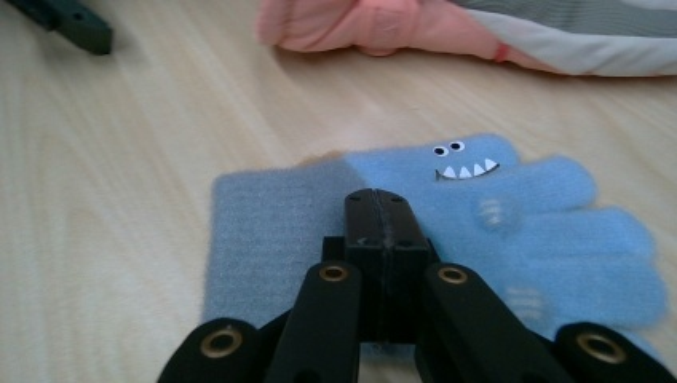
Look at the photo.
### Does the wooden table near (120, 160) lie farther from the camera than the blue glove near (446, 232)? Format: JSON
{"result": true}

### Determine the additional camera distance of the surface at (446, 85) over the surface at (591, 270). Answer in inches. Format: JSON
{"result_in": 2.3}

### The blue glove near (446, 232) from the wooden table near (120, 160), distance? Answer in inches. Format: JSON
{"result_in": 5.1}

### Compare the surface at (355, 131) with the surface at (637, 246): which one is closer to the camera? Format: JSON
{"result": "surface at (637, 246)"}

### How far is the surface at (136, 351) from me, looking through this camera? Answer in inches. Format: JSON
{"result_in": 4.2}

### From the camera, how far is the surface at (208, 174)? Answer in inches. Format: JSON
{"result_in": 5.3}

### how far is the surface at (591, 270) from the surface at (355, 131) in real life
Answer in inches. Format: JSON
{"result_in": 3.5}

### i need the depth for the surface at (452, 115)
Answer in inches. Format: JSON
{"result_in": 5.6}

